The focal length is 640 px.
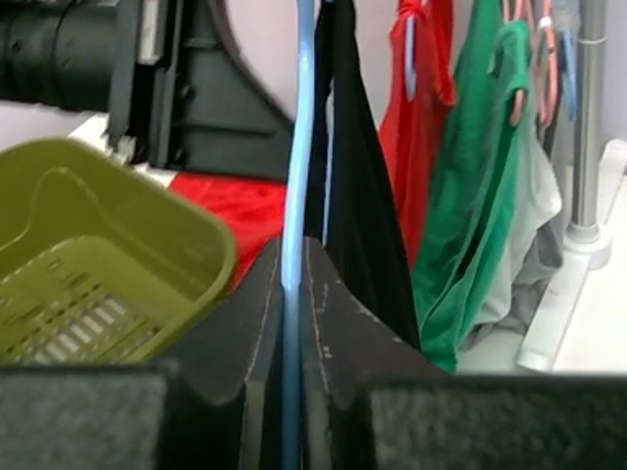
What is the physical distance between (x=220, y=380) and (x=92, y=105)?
0.27 meters

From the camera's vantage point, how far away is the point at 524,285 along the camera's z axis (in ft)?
2.09

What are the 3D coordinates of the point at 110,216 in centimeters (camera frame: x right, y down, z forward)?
(-24.1, -2.2, 75.1)

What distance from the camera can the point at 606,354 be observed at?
61.4 cm

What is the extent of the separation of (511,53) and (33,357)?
0.56 meters

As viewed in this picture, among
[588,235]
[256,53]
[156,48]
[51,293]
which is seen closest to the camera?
[156,48]

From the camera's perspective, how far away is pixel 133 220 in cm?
70.6

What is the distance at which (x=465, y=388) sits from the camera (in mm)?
34

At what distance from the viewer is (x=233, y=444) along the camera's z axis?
0.165 feet

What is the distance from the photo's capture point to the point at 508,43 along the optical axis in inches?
16.72

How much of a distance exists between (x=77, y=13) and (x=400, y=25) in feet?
0.75

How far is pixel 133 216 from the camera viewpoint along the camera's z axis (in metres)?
0.70

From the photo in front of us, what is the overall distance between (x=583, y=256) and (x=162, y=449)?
0.70 m

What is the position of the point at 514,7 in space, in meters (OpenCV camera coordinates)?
(0.182, -0.206, 0.566)

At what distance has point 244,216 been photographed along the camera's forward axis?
77.8 centimetres

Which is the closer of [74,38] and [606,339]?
[74,38]

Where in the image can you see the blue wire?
[305,110]

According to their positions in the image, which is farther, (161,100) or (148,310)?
(148,310)
